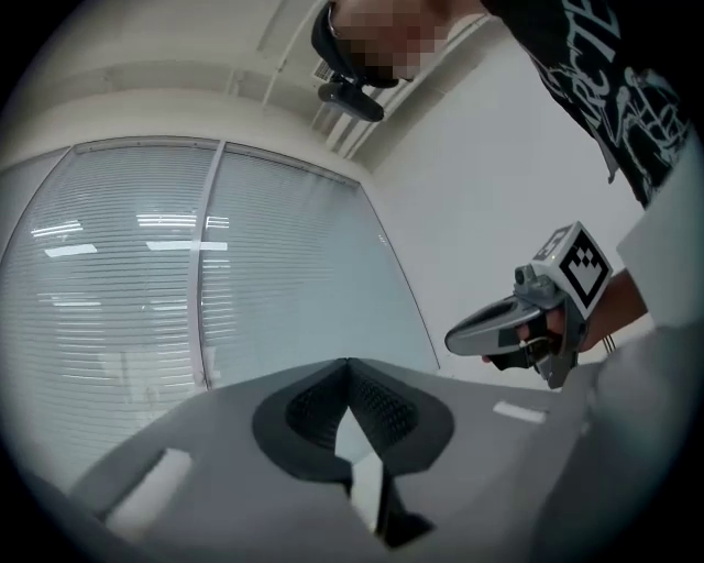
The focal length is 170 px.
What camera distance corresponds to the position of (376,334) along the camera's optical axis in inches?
29.25

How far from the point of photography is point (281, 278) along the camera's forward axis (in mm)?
588

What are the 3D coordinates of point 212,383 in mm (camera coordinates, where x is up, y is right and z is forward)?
(-276, -375, 326)

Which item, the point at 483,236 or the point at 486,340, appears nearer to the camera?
the point at 486,340

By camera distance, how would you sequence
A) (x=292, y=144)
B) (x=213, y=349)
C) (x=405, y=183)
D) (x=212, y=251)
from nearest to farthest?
1. (x=213, y=349)
2. (x=212, y=251)
3. (x=292, y=144)
4. (x=405, y=183)

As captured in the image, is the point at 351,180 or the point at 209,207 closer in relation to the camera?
the point at 209,207

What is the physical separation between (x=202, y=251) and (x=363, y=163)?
1751 mm

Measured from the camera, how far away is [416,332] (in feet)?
3.028

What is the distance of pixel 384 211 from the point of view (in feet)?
4.287

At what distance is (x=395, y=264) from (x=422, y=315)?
0.388 meters

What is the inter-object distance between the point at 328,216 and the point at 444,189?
2.714 feet

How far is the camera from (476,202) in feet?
2.726

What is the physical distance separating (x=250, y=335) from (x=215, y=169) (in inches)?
29.93

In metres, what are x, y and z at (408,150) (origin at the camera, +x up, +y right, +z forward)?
(1.153, 0.495, 1.193)

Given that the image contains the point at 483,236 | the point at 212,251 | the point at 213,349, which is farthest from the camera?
the point at 483,236

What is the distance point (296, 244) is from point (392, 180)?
1128 mm

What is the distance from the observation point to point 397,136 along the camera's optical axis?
4.189 ft

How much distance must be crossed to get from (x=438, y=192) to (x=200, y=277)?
1383 millimetres

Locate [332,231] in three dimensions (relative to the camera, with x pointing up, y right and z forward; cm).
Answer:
(26.8, -10.5, 86.7)

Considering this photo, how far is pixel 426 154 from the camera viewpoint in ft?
3.527

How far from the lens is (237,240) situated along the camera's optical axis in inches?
21.14

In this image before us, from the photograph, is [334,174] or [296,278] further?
[334,174]

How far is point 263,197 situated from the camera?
0.687 m
